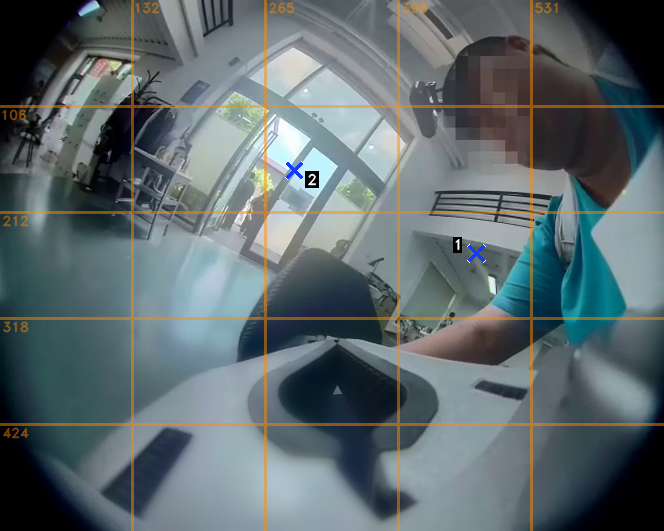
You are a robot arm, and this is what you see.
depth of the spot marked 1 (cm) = 287
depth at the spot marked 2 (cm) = 243
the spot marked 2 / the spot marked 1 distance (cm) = 425
